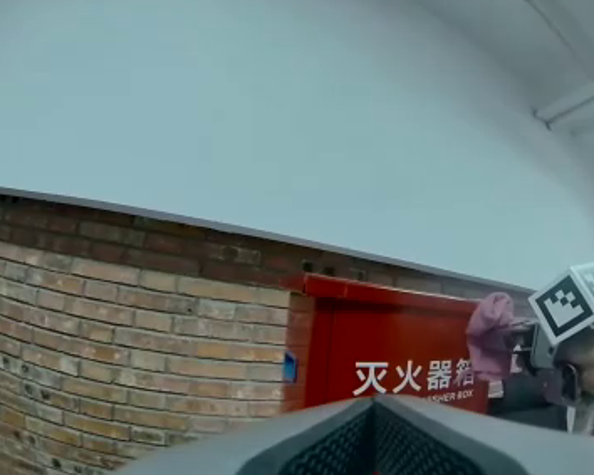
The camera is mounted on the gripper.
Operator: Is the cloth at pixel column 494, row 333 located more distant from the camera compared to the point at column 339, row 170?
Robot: no
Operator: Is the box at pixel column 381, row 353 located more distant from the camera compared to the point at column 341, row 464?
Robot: yes
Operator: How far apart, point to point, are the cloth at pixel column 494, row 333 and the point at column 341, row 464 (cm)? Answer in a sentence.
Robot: The cloth at pixel column 494, row 333 and the point at column 341, row 464 are 33.0 cm apart.
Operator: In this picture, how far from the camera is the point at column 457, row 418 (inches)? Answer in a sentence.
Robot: The point at column 457, row 418 appears at a camera distance of 2.5 in.
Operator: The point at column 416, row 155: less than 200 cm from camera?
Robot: yes
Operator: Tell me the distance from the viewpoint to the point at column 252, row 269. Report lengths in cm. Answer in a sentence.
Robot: Relative to the camera, the point at column 252, row 269 sits at a depth of 80.8 cm.
